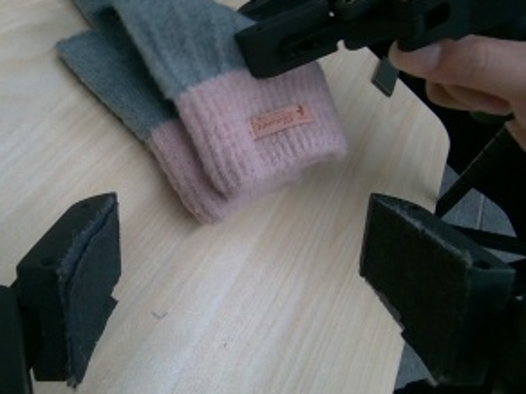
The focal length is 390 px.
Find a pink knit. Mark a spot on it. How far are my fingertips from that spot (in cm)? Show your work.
Where the fingertips would meet: pixel (241, 221), depth: about 11.4 cm
Pink knit: pixel (248, 163), depth: about 17.6 cm
Ahead = object depth - fingertip depth = 17.6 - 11.4 = 6.2 cm
Right of the fingertips: about 0.8 cm
Down from the fingertips: about -2.2 cm
Distance = sqrt(ahead^2 + right^2 + down^2) = sqrt(6.2^2 + 0.8^2 + (-2.2)^2) = 6.6 cm
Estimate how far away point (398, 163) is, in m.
0.293
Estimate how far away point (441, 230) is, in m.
0.078
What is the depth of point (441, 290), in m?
0.073
